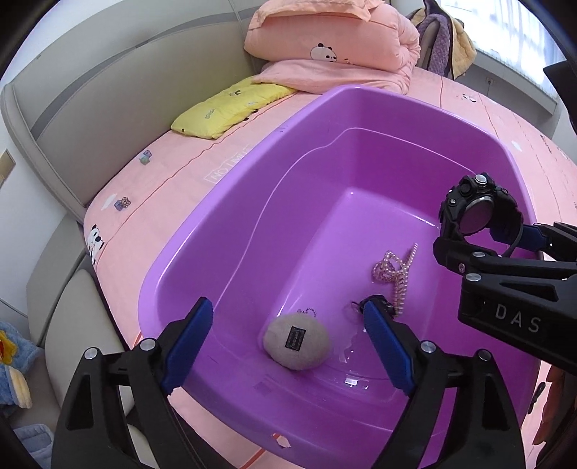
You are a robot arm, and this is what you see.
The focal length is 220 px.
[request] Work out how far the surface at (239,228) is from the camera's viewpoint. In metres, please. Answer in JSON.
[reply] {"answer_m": 0.168}
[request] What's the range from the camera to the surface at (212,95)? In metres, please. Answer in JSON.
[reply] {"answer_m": 0.686}
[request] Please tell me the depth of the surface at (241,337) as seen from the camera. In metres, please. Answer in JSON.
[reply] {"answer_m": 0.206}
